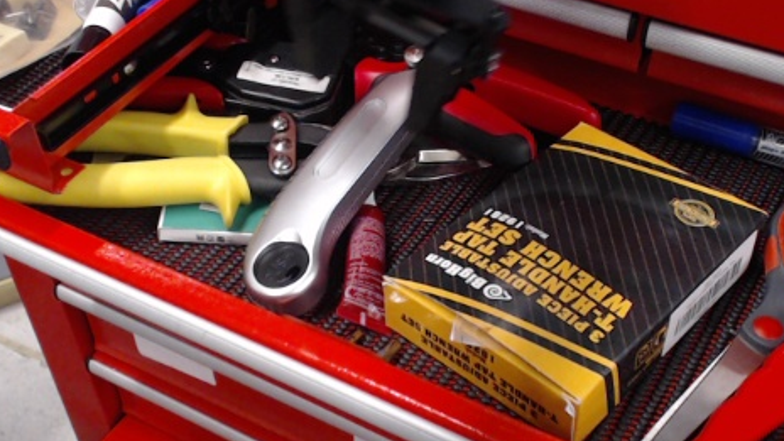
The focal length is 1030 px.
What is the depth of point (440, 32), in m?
0.396
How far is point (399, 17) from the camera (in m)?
0.399
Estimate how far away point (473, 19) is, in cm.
37.7
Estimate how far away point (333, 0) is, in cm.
41.2
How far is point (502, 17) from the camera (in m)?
0.379
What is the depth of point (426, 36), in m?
0.398
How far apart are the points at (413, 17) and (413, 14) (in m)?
0.002
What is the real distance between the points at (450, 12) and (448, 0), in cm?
0.6
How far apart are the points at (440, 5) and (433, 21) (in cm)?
2.1
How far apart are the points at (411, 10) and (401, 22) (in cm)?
0.6
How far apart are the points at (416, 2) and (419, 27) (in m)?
0.018
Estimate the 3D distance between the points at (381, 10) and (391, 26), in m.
0.007
